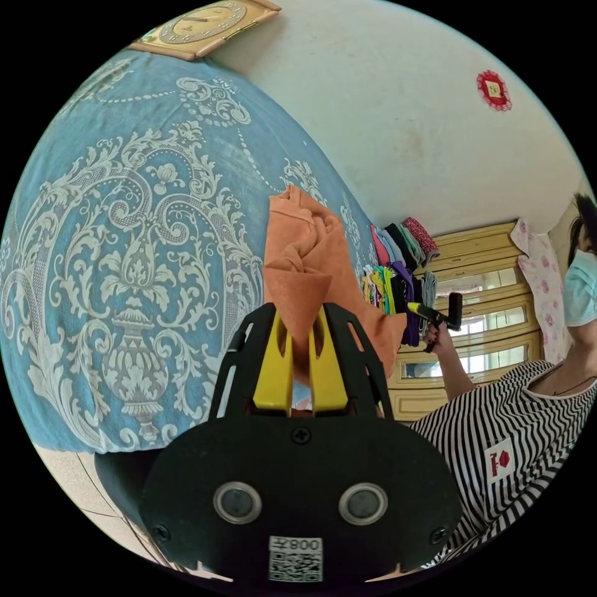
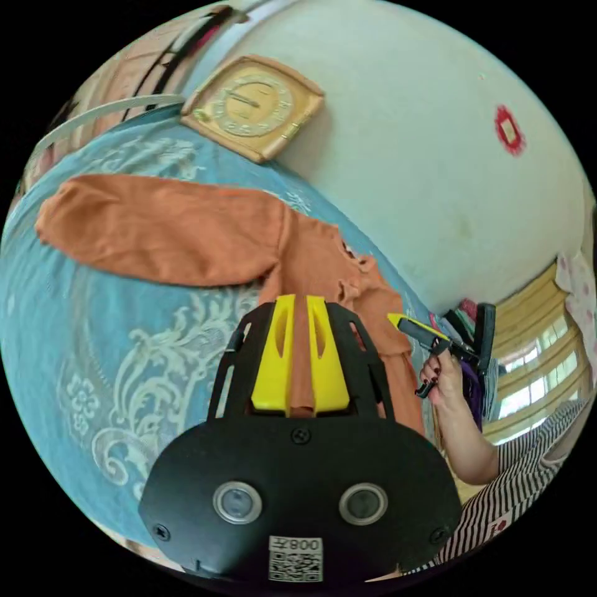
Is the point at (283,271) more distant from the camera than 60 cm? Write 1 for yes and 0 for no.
0
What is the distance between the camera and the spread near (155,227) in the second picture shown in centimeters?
Around 20.0 cm.
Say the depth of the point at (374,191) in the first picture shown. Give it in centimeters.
Around 111.9 cm.
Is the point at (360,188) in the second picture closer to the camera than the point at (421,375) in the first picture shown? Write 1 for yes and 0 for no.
1
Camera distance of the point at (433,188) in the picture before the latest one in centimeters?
Around 97.7 cm.
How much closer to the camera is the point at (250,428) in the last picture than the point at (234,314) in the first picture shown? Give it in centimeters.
22.7 cm.
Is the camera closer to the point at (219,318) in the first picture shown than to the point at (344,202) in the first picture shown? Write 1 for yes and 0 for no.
1
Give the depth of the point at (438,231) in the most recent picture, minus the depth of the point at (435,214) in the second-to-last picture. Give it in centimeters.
-45.6 cm.
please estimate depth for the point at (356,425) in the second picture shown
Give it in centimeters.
Around 4.9 cm.
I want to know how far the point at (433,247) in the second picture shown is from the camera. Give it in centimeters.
Around 91.6 cm.
